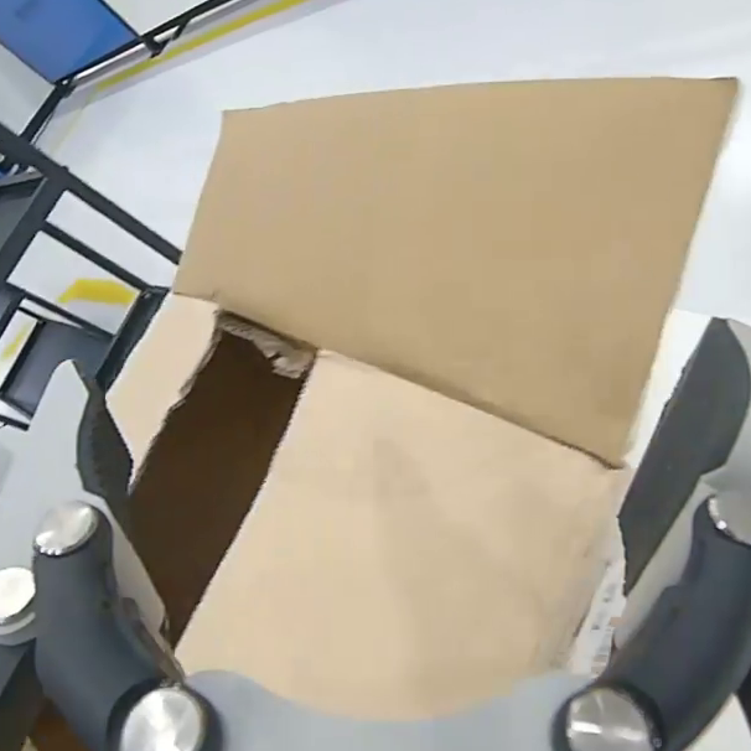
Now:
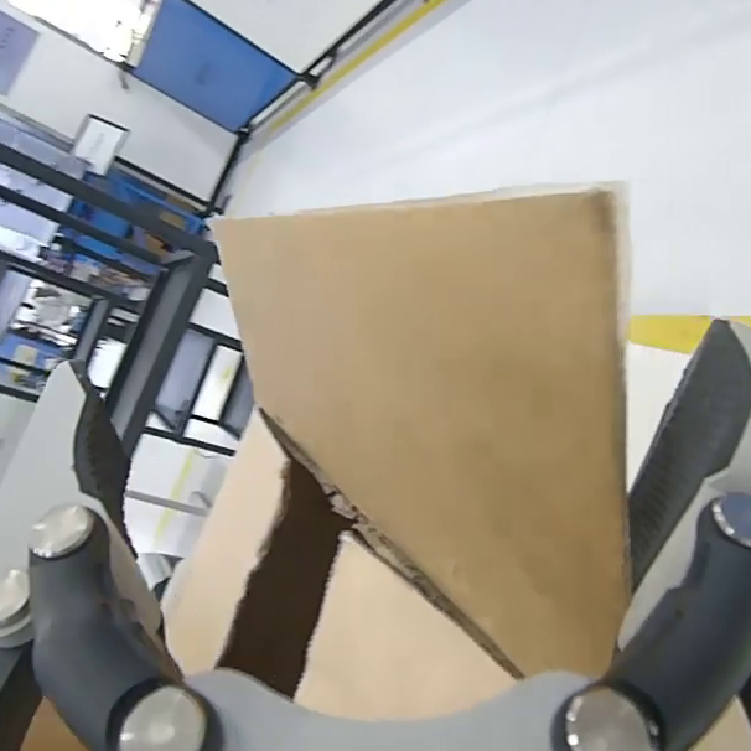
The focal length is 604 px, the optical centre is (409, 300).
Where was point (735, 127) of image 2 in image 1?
hidden
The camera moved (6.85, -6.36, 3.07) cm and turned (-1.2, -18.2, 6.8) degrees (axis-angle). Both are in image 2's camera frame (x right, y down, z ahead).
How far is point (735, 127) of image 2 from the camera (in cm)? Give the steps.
Match in image 1: hidden, so can't triangulate
Depth by eye ~ 111.4 cm
